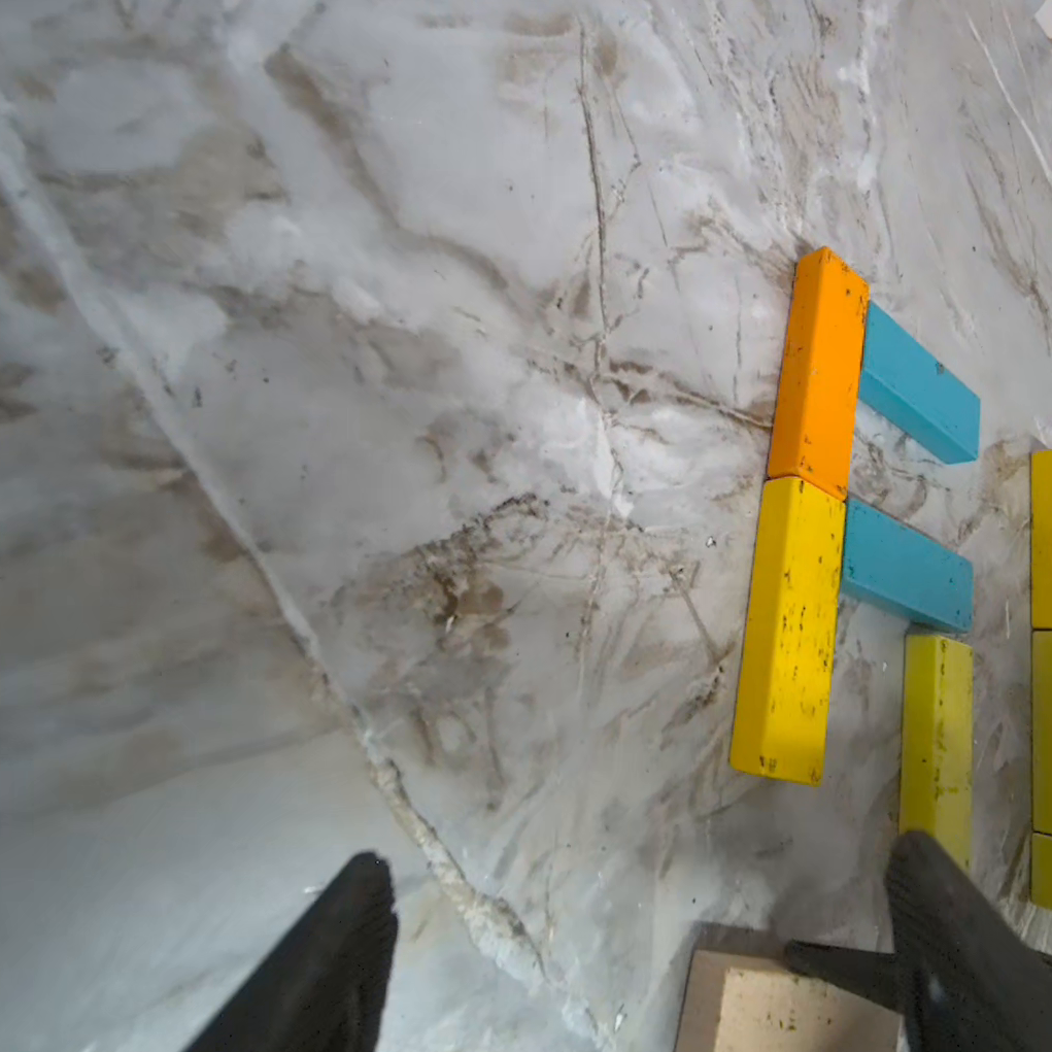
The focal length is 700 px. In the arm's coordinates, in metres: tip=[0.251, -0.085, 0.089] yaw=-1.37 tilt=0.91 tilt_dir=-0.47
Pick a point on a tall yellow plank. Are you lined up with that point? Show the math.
Tall yellow plank: pixel (803, 519)
Going straight down, the gripper lands at: (396, 787)
Error right in the picture ≈ 0.128 m
Error up in the picture ≈ 0.066 m
Picture right, in the arm's axes = (cos(yaw), sin(yaw)) = (cos(-1.37), sin(-1.37)) = (0.199, -0.980)
Picture up, in the arm's axes = (-sin(yaw), cos(yaw)) = (0.980, 0.199)
Move = error right × picture right + error up × picture up = 0.128 × (0.199, -0.980) + 0.066 × (0.980, 0.199) = (0.090, -0.112) m
Target = tip + move = (0.251, -0.085) + (0.090, -0.112) = (0.341, -0.197) m
Distance to move = √(0.090² + (-0.112)²) = 0.144 m
Lined up (within 0.02 m)? 0.144 ≥ 0.02, so no
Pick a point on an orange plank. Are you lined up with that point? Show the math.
Orange plank: pixel (829, 296)
Going straight down, the gripper lands at: (396, 787)
Error right in the picture ≈ 0.148 m
Error up in the picture ≈ 0.146 m
Picture right, in the arm's axes = (cos(yaw), sin(yaw)) = (cos(-1.37), sin(-1.37)) = (0.199, -0.980)
Picture up, in the arm's axes = (-sin(yaw), cos(yaw)) = (0.980, 0.199)
Move = error right × picture right + error up × picture up = 0.148 × (0.199, -0.980) + 0.146 × (0.980, 0.199) = (0.173, -0.116) m
Target = tip + move = (0.251, -0.085) + (0.173, -0.116) = (0.424, -0.201) m
Distance to move = √(0.173² + (-0.116)²) = 0.208 m
Lined up (within 0.02 m)? 0.208 ≥ 0.02, so no
